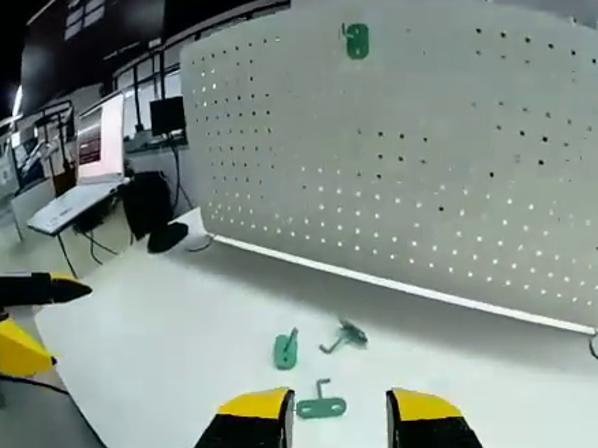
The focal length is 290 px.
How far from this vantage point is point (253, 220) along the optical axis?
47.0 centimetres

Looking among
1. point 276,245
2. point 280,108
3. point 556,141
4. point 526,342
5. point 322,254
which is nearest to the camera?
point 556,141

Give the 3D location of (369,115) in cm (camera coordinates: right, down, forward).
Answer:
(7.5, -12.3, 30.1)

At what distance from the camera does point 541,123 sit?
7.80 inches

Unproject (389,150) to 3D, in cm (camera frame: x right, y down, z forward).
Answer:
(9.9, -8.4, 30.5)

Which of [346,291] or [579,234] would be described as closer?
[579,234]

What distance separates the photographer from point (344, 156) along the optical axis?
0.339 meters

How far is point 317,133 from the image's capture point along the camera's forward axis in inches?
13.62

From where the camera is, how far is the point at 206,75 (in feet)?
1.321

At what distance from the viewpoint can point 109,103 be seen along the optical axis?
2.028 feet

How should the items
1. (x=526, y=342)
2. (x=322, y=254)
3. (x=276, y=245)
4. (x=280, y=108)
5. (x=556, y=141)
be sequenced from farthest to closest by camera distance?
(x=276, y=245) > (x=322, y=254) > (x=280, y=108) > (x=526, y=342) > (x=556, y=141)

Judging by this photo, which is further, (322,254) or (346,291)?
(322,254)

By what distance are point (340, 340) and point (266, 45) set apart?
378 mm

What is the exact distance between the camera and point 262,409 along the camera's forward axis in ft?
0.256

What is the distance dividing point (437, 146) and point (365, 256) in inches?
6.89

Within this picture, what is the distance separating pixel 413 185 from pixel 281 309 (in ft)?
0.724

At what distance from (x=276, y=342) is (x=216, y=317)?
0.101 m

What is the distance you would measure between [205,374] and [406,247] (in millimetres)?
281

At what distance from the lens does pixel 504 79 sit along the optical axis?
0.671 feet

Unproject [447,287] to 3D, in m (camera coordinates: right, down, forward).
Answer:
(0.189, 0.079, 0.329)

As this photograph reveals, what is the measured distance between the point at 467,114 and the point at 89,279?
664mm

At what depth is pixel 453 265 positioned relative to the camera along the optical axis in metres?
0.313

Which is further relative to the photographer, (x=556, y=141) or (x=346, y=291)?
(x=346, y=291)
